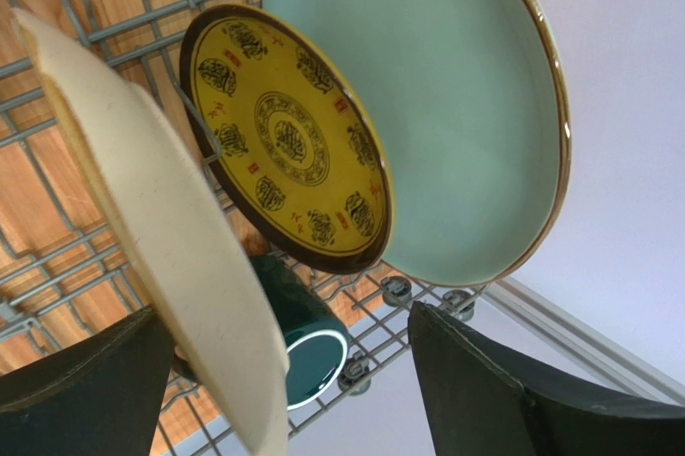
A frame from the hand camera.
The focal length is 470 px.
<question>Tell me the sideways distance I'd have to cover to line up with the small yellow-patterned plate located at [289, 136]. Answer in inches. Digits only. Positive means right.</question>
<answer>-0.1</answer>
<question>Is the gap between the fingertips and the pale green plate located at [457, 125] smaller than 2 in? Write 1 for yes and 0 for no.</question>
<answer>0</answer>
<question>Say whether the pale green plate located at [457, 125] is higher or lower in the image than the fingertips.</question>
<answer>higher</answer>
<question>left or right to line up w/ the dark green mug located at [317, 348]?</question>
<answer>right</answer>
